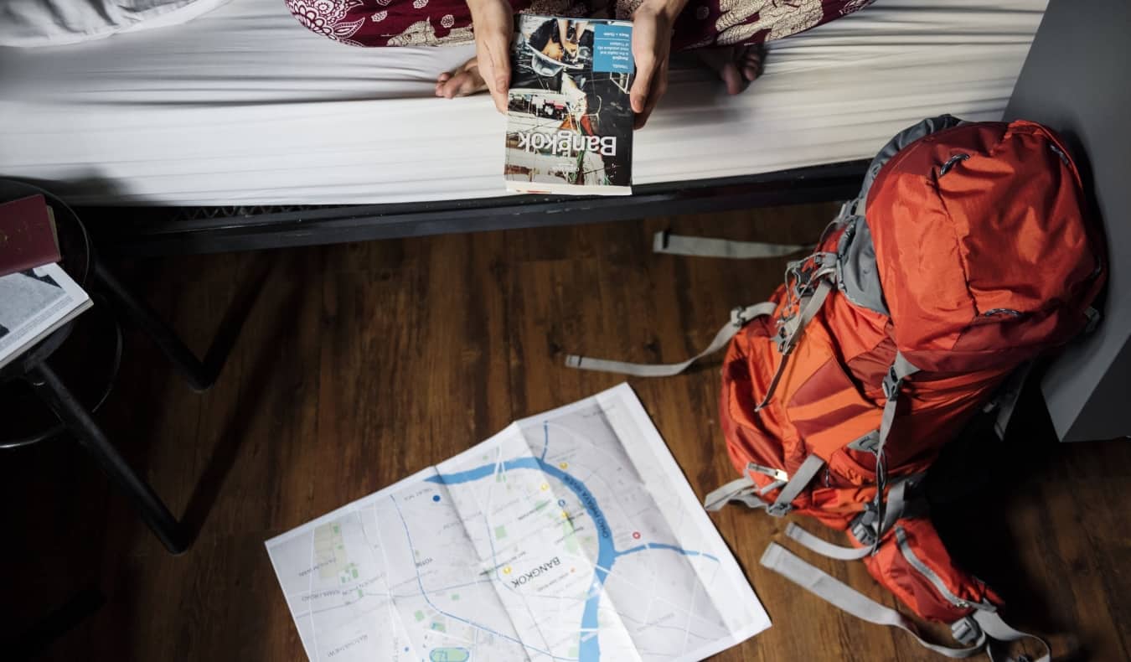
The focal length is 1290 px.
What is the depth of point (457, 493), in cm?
175.2
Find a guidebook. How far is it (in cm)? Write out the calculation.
Location: (569, 107)
Endpoints: (569, 191), (571, 19)
Size in pixels = sqrt((571 - 569)**2 + (191 - 19)**2) = 172 px
Physical size ~ 19.9 cm
Depth = focal length * physical size / size in pixels = 1290 * 19.9 / 172 = 149.2 cm
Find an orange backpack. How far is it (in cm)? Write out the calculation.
Location: (901, 355)
Endpoints: (797, 581), (1005, 125)
Size in pixels = sqrt((1005 - 797)**2 + (581 - 125)**2) = 501 px
Physical size ~ 59.1 cm
Depth = focal length * physical size / size in pixels = 1290 * 59.1 / 501 = 152.2 cm
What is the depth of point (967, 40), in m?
1.62
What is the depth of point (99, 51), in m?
1.64
